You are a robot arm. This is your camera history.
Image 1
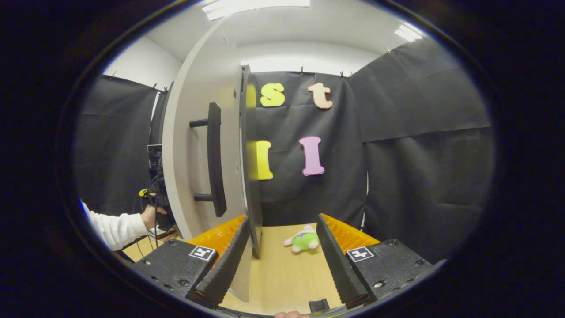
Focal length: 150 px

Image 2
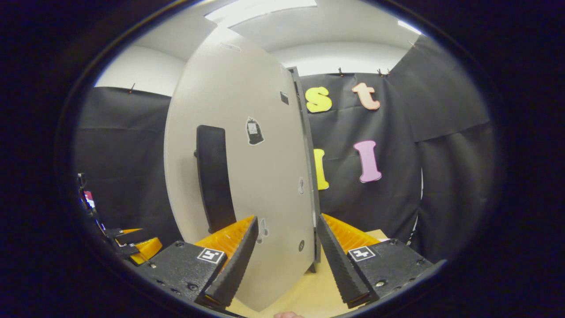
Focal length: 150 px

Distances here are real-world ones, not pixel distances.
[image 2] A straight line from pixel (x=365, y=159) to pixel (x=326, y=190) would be 343mm long.
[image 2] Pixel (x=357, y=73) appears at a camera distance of 805mm.
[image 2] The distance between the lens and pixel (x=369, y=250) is 64mm.
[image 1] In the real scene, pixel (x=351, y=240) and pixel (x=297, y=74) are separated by 1235mm, point to point.
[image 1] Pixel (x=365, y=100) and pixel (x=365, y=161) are 533mm apart.
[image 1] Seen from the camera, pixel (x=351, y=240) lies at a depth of 82mm.
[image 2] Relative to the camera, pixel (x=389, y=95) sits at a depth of 714mm.
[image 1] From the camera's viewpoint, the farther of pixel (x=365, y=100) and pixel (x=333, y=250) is pixel (x=365, y=100).
